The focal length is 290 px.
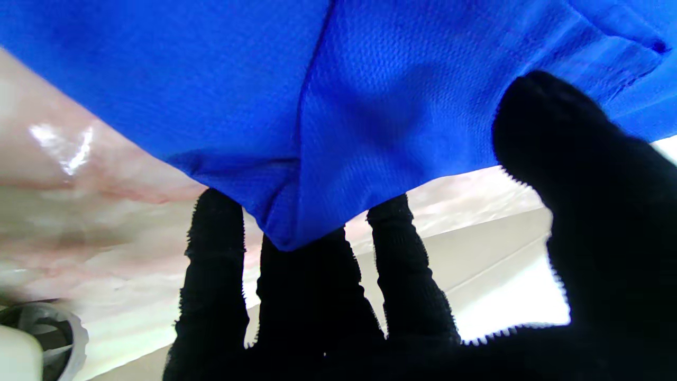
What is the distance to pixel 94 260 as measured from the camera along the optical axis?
0.142m

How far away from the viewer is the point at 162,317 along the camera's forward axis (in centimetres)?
23.4

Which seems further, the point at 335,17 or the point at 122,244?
the point at 122,244

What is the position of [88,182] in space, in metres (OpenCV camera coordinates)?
(-0.089, -0.003, 0.102)

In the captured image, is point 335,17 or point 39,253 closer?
point 335,17

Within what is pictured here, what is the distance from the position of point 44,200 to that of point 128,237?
4.0cm

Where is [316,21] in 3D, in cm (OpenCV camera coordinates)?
(-0.6, -4.4, 7.5)

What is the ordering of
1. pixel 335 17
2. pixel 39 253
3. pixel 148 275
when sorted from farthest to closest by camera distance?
pixel 148 275
pixel 39 253
pixel 335 17

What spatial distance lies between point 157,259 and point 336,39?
0.507 ft

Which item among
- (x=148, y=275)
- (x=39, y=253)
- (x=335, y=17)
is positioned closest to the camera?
(x=335, y=17)

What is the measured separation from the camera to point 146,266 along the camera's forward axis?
16.6cm

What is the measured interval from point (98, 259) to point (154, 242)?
0.089 feet

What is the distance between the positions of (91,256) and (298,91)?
0.134 metres

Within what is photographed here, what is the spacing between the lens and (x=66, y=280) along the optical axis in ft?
0.490

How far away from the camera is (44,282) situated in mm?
144

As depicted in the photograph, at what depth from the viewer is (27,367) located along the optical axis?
118 mm

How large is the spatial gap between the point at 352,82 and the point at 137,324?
0.832 ft

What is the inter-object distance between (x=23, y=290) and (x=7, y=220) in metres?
0.069

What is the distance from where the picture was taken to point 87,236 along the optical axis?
0.126 meters

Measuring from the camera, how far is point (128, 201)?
4.56 inches

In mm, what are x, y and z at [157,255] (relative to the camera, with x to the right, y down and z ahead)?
(-101, 36, 159)

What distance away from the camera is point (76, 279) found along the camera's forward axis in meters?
0.152
